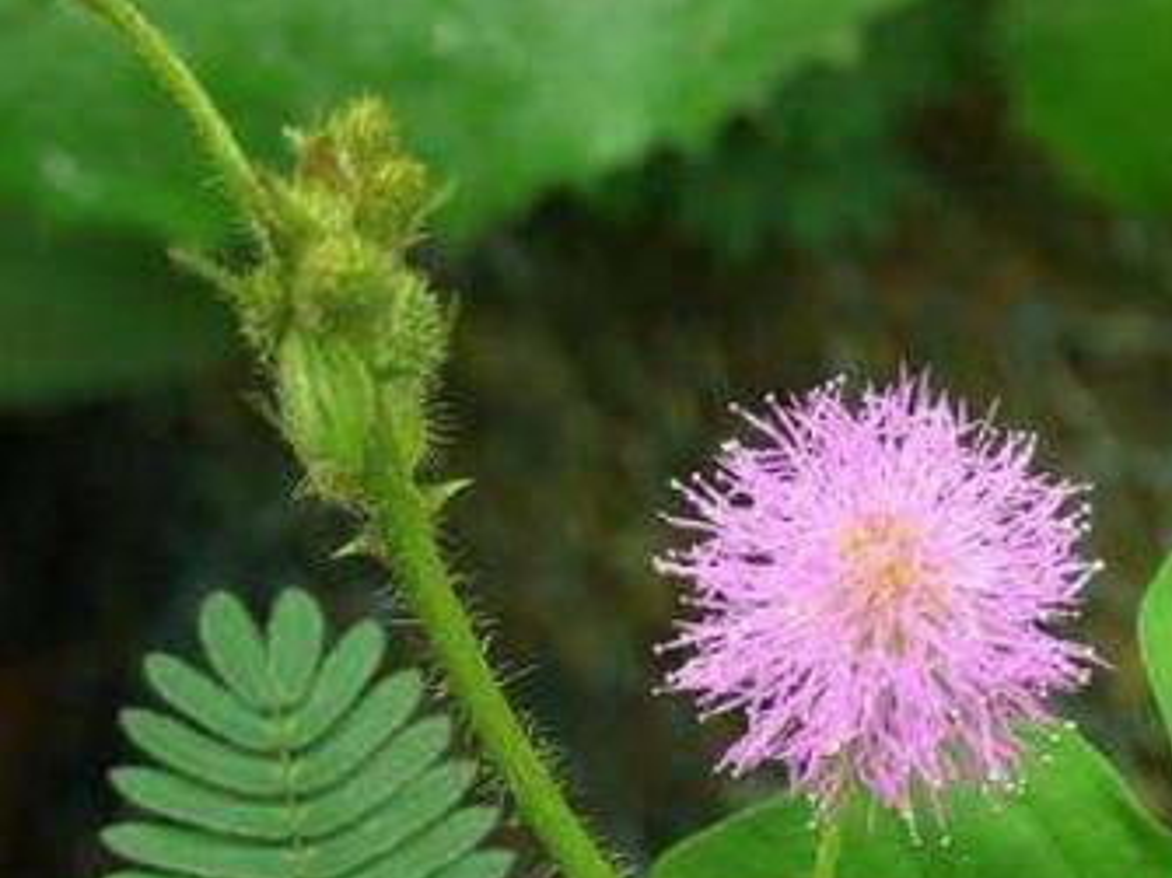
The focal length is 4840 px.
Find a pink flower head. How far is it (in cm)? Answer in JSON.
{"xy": [879, 592], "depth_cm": 22.6}
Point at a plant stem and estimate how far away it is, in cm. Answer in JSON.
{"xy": [533, 778], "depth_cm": 21.8}
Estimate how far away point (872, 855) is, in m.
0.237
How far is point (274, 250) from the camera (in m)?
0.208
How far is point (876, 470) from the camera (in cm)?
23.1
